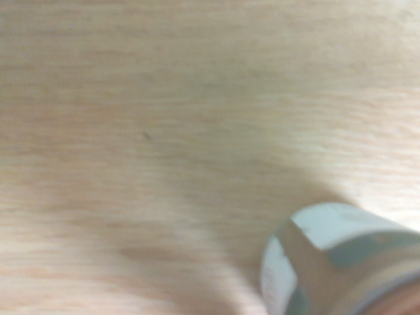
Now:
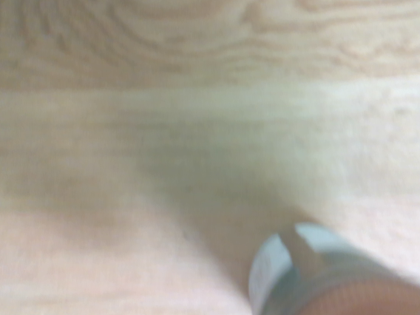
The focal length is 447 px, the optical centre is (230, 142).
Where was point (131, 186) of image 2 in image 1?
[79, 75]
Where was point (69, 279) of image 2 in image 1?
[2, 190]
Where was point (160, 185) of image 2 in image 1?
[115, 73]
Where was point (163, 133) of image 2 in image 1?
[118, 8]
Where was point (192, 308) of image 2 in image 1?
[156, 224]
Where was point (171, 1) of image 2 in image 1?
out of view
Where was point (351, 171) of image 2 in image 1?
[353, 55]
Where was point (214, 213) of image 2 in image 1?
[183, 108]
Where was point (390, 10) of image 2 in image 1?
out of view
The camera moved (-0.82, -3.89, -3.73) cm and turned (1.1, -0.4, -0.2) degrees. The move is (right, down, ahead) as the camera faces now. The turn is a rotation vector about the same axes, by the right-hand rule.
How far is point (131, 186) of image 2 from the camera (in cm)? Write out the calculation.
Same point in image 1: (79, 75)
Lens distortion: small
Corrected for the turn = (79, 75) rotated by (-1.1, 0.4, 0.2) degrees = (83, 83)
Parallax in y = 83 - 186 = -103 px
Pixels from centre = 83 - 142 = -59 px
Depth = (focal length · move down - pixels from centre · move ahead) / parallax = (447 · (-3.89) - (-59) · (-3.73)) / (-103) = (-1738.83 - 220.07) / (-103) = -1958.9 / (-103) = 19.0 cm
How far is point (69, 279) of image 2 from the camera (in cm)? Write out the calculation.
Same point in image 1: (2, 190)
Lens distortion: small
Corrected for the turn = (2, 190) rotated by (-1.1, 0.4, 0.2) degrees = (5, 198)
Parallax in y = 198 - 279 = -81 px
Pixels from centre = 198 - 142 = 56 px
Depth = (focal length · move down - pixels from centre · move ahead) / parallax = (447 · (-3.89) - 56 · (-3.73)) / (-81) = (-1738.83 - (-208.88)) / (-81) = -1529.95 / (-81) = 18.9 cm
